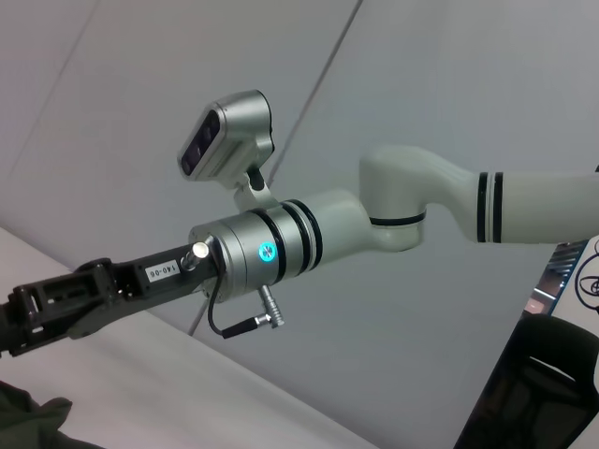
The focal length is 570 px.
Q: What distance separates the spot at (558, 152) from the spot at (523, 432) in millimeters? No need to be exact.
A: 1784
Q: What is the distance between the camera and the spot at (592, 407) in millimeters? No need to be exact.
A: 2077
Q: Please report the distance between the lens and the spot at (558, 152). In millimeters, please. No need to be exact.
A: 800
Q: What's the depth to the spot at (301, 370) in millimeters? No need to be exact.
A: 828
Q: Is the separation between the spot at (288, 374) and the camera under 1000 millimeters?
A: yes
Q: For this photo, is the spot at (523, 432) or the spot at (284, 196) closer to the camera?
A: spot at (284, 196)
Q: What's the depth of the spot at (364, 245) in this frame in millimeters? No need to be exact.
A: 507
